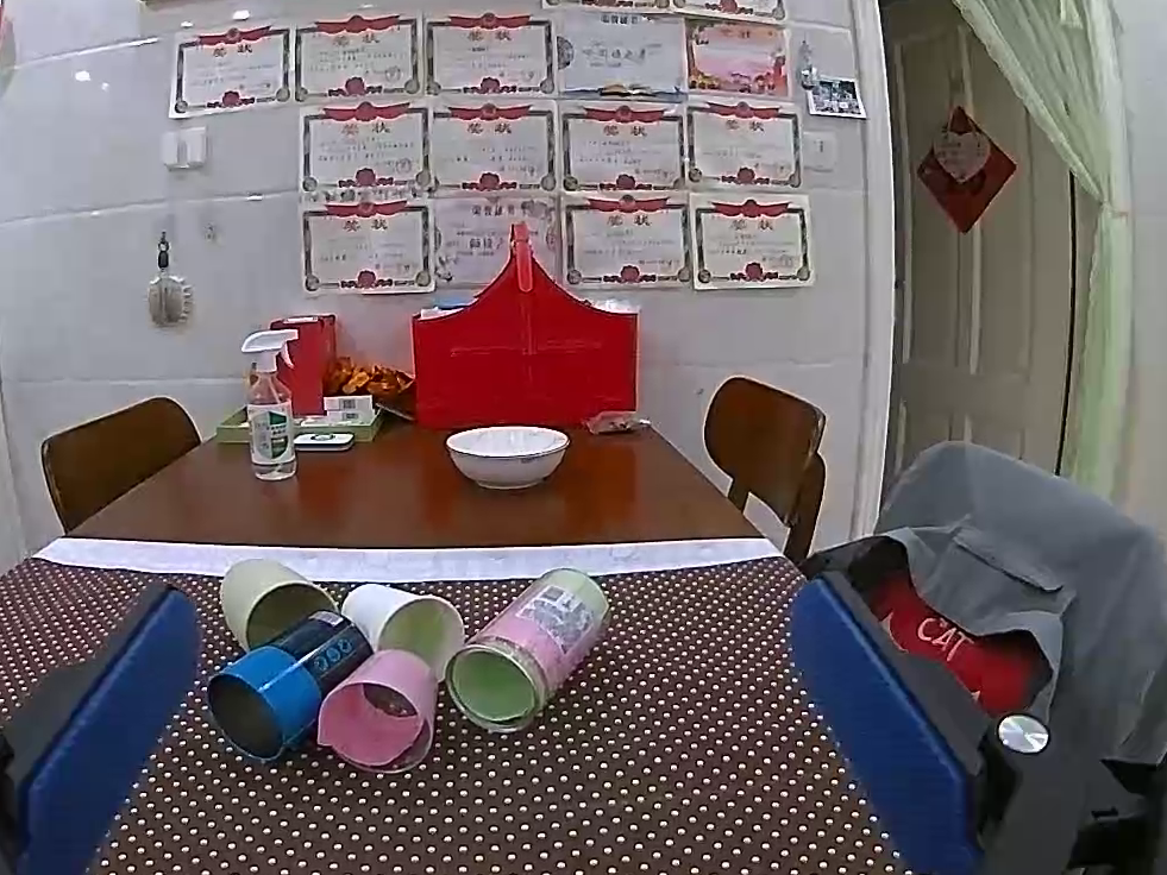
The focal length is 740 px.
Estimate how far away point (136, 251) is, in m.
1.520
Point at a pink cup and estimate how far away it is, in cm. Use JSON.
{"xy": [377, 707], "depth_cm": 42.3}
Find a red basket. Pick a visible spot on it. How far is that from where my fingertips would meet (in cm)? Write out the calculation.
Where the fingertips would meet: at (500, 580), depth ≈ 12.9 cm
Red basket: at (525, 353), depth ≈ 135.2 cm
Ahead = object depth − fingertip depth = 135.2 − 12.9 = 122.3 cm
Right of the fingertips ≈ 5.6 cm
Down from the fingertips ≈ -8.1 cm
Total distance = √(ahead² + right² + down²) = √(122.3² + 5.6² + (-8.1)²) = 122.7 cm
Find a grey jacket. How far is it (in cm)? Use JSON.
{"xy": [1024, 579], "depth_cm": 59.1}
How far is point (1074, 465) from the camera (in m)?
1.683
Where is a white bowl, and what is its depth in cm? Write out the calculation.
Location: (506, 457)
Opposite edges: (450, 458), (563, 458)
Size in the image = 563 − 450 = 113 px
Actual size ≈ 15.4 cm
Distance from the camera = focal length × actual size ÷ size in the image = 740 × 15.4 ÷ 113 = 100.8 cm
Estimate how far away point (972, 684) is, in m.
0.593
